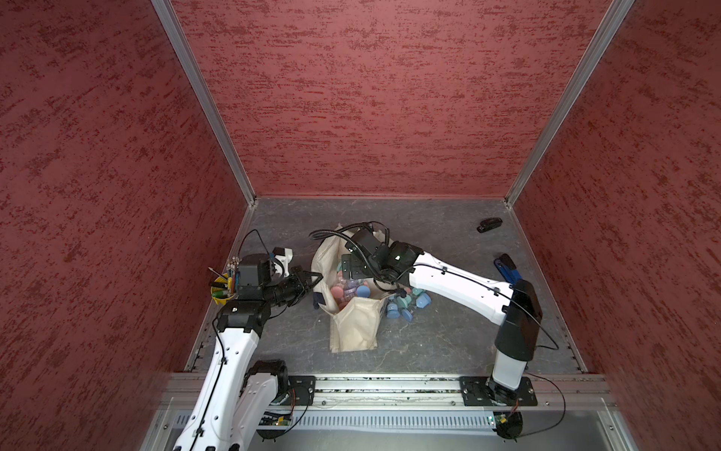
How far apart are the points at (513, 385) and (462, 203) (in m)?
0.761
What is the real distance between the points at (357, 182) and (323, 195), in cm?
18.4
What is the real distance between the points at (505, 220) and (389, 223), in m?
0.504
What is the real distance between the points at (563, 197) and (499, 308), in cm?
71.5
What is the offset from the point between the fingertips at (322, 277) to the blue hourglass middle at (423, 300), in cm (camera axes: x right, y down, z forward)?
31.0, 10.5, 15.1
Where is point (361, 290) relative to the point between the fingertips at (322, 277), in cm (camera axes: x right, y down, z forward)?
10.4, 5.8, 9.3
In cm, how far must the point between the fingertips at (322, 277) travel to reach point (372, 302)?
15.9
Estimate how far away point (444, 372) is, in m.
0.793
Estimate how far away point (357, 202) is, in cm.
122.0
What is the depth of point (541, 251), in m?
1.064
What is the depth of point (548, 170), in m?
1.027
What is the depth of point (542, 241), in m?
1.055
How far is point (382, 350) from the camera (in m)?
0.826
